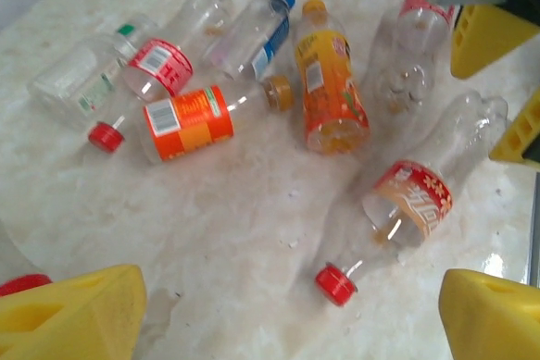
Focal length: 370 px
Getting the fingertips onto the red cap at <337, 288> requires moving 1.4 inches to the right, 5.5 inches down and 5.2 inches forward.
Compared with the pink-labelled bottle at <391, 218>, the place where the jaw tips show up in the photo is lower.
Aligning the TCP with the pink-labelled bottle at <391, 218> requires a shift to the right.
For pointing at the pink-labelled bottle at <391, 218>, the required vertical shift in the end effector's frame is down.
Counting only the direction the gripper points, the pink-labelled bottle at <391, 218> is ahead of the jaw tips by 6.7 inches.
